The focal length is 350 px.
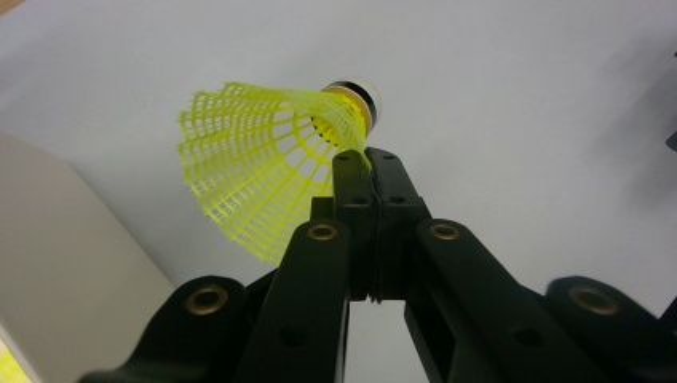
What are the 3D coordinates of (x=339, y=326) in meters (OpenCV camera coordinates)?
(0.000, 0.021, 0.054)

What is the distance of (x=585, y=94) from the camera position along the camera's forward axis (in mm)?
288

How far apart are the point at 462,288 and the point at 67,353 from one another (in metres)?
0.115

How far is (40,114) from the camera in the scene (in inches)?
9.77

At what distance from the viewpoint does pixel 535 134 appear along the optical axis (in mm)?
277

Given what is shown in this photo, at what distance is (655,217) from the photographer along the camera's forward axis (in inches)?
10.70

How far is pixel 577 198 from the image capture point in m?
0.270

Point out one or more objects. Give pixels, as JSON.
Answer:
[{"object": "shuttlecock", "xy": [264, 168]}]

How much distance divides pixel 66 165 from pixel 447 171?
0.265m

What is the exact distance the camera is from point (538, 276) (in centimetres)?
25.6

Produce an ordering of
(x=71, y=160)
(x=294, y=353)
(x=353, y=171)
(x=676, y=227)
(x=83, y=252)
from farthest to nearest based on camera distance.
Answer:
1. (x=676, y=227)
2. (x=71, y=160)
3. (x=83, y=252)
4. (x=353, y=171)
5. (x=294, y=353)

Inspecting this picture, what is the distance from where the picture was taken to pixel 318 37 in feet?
0.910

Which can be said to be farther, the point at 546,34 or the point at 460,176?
the point at 546,34

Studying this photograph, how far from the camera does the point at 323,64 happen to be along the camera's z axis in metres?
0.274

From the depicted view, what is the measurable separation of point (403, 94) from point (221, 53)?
0.478 ft

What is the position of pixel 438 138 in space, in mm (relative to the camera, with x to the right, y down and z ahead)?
(78, -42, 270)

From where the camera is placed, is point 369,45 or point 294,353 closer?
point 294,353

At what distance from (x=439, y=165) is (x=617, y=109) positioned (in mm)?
164
